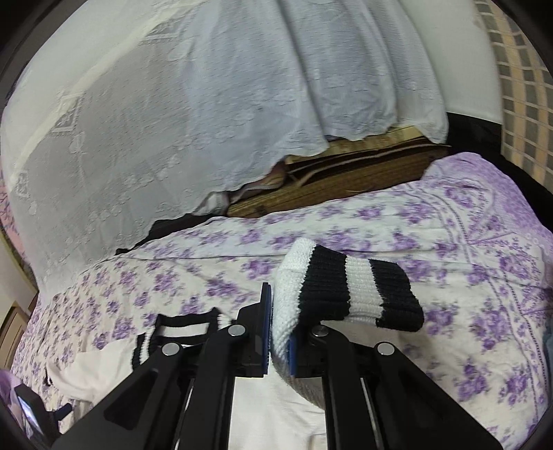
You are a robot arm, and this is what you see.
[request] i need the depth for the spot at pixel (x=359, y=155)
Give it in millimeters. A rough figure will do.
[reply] 513mm
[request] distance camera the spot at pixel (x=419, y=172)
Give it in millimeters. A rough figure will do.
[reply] 519mm
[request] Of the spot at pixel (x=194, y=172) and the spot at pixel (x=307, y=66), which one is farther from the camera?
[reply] the spot at pixel (x=194, y=172)
